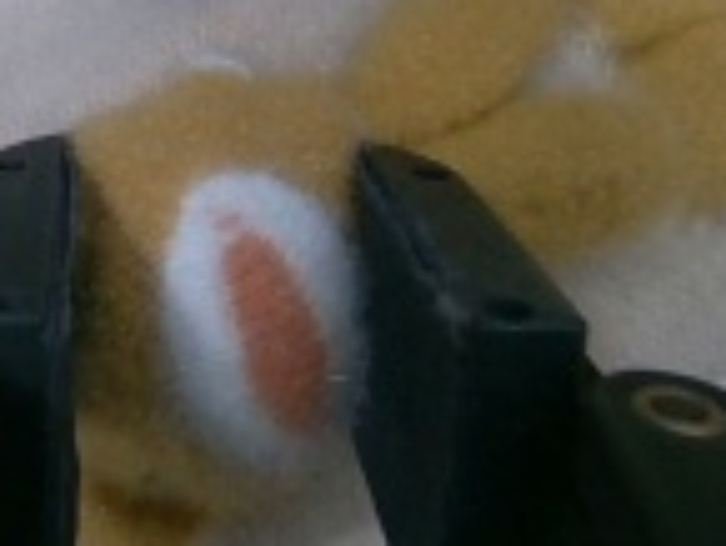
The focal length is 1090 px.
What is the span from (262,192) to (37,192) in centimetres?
1.7

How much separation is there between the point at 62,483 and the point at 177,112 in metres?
0.034

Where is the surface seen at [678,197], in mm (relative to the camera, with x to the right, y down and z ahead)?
(27, -7, 104)

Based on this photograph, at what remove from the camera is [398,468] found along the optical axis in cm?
8.0

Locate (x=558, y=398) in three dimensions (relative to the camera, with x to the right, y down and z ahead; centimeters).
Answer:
(1.1, 0.7, 7.2)

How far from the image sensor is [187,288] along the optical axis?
81mm

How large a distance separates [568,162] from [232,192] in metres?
0.032

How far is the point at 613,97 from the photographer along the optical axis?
0.105 metres

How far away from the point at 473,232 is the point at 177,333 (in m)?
0.022

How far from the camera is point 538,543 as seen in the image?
75 mm

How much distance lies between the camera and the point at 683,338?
106mm

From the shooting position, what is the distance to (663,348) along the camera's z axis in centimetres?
10.6

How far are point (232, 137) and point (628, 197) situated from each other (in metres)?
0.036

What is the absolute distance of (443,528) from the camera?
74 mm

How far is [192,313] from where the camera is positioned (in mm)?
81

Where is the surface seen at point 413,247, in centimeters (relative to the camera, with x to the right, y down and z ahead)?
(0.3, -0.2, 7.8)

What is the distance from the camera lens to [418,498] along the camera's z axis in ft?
0.253

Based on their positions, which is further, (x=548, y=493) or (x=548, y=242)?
(x=548, y=242)
